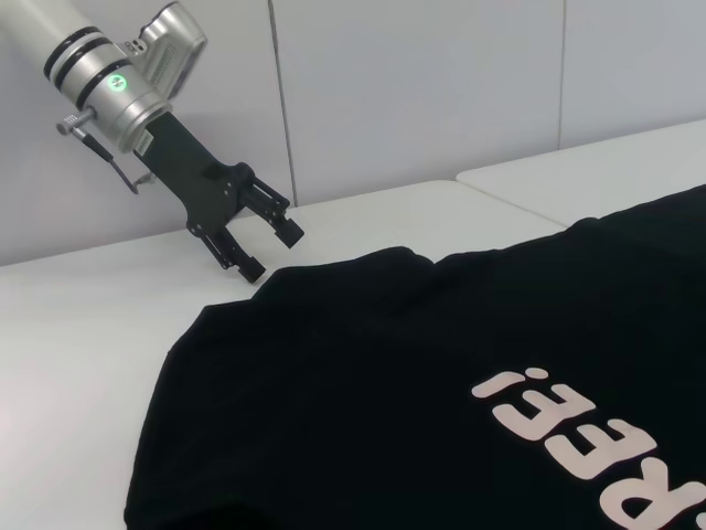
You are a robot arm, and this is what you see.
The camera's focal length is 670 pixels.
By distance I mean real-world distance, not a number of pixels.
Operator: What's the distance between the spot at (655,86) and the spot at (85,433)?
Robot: They're about 89.6 centimeters apart.
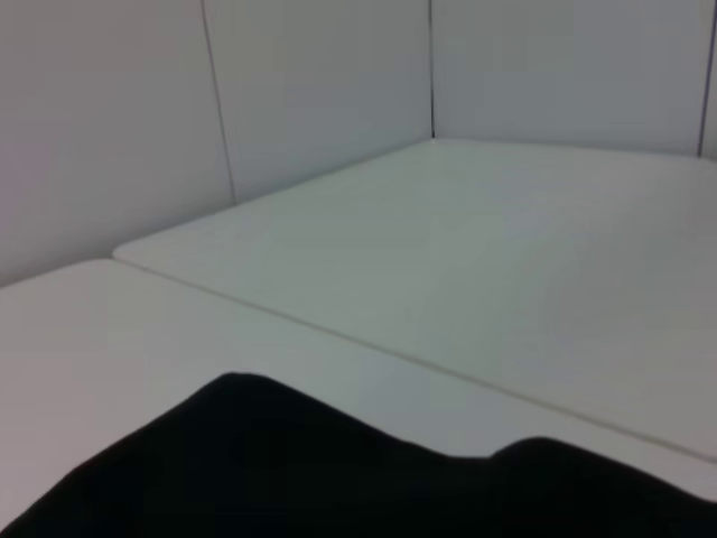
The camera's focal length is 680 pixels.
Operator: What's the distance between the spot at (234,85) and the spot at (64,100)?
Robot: They're about 20.6 centimeters apart.
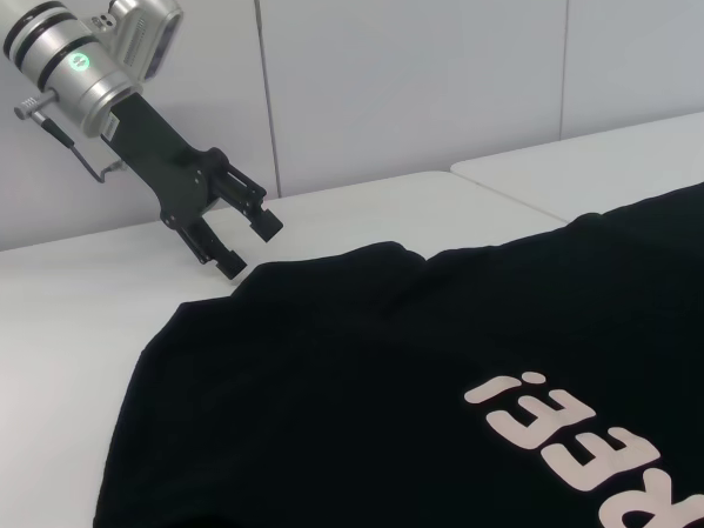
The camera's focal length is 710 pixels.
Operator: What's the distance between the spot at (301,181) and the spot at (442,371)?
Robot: They're about 44.1 centimeters apart.
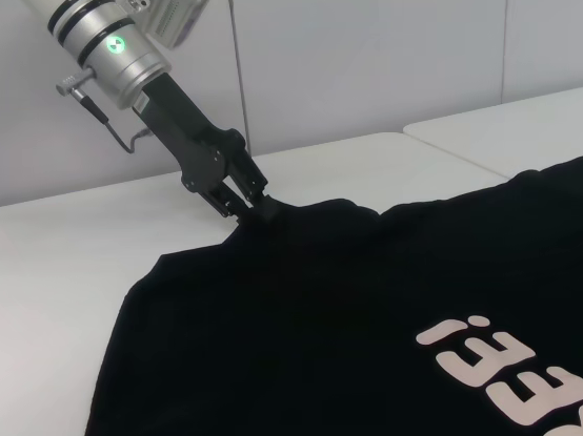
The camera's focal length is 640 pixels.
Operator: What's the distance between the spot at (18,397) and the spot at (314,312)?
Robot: They're about 19.5 centimeters apart.
